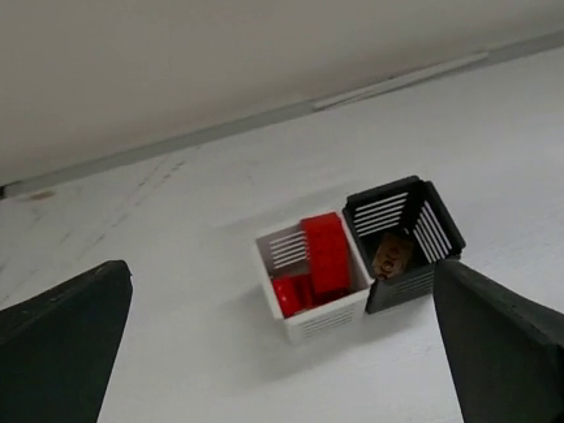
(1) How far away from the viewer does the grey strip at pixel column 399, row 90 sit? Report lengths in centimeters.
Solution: Approx. 62.6 centimeters
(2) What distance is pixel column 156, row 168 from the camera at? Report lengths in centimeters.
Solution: Approx. 60.0 centimeters
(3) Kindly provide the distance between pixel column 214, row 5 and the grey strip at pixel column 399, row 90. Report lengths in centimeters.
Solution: Approx. 25.7 centimeters
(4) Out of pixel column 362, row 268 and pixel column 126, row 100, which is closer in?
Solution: Pixel column 362, row 268
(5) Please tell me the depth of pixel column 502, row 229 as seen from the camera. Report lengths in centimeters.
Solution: Approx. 53.3 centimeters
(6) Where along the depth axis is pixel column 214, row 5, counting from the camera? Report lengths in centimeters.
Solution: Approx. 48.4 centimeters
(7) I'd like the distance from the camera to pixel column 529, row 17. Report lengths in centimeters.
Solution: Approx. 63.0 centimeters
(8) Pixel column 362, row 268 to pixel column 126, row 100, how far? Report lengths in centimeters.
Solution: Approx. 32.5 centimeters
